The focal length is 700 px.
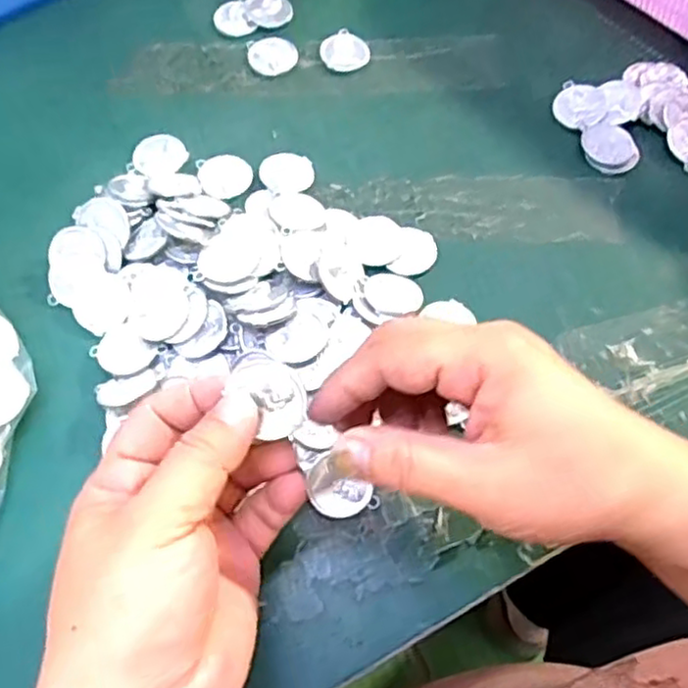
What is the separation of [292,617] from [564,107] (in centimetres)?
31.5

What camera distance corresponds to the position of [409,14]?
1.471 feet

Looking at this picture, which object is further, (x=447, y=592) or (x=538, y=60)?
(x=538, y=60)

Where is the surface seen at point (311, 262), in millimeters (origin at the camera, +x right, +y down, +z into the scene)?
(-16, -41, 349)

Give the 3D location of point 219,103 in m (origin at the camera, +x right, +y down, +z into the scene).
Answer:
(-0.074, -0.143, 0.416)

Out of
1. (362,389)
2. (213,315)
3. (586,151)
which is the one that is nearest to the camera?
(362,389)

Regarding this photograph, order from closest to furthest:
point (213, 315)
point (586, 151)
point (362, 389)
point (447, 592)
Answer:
point (362, 389)
point (447, 592)
point (213, 315)
point (586, 151)

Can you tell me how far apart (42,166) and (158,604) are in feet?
0.973

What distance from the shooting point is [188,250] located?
35.0cm

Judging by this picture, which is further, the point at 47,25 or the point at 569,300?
the point at 47,25

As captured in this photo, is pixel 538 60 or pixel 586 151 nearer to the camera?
pixel 586 151

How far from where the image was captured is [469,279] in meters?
0.362

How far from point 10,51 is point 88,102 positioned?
71mm

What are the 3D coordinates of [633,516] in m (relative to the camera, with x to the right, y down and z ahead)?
(0.090, 0.053, 0.216)

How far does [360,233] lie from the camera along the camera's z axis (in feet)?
1.205

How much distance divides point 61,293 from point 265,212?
0.112 metres

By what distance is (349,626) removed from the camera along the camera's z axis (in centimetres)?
28.9

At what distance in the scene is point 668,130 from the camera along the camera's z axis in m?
0.395

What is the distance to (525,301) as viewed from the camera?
36.0 cm

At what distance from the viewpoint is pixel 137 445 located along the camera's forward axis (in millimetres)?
245

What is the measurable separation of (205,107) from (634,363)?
279 millimetres

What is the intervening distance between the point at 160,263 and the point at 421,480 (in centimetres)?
19.4

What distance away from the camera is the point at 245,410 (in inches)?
9.38
